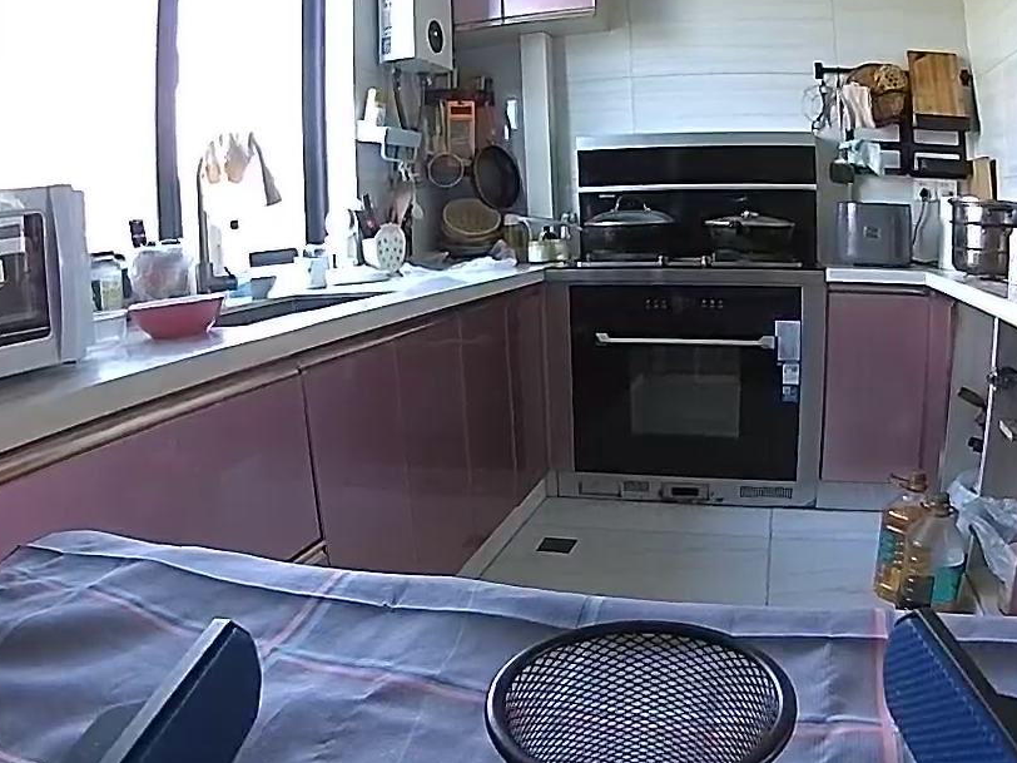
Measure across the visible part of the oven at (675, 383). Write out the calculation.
Physical size: about 81.7 cm
Endpoints: (567, 380), (819, 388)
Size in the image = sqrt((819 - 567)^2 + (388 - 380)^2) = 252 px
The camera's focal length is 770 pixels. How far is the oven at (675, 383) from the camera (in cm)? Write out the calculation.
Distance from the camera = focal length * physical size / size in the image = 770 * 81.7 / 252 = 249.6 cm
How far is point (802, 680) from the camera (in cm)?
34.8
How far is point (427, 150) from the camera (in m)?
2.710
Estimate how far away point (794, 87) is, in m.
2.620
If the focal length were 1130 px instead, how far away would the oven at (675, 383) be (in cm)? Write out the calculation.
Distance from the camera = focal length * physical size / size in the image = 1130 * 81.7 / 252 = 366.4 cm
